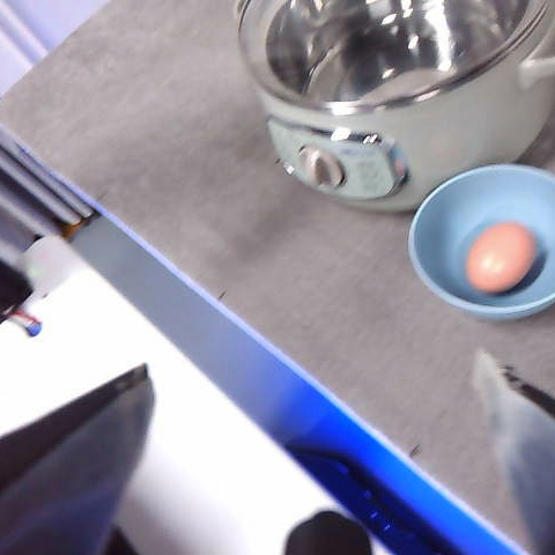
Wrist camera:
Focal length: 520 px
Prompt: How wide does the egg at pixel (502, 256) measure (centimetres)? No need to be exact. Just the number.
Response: 4

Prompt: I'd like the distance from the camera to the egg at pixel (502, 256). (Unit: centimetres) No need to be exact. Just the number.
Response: 37

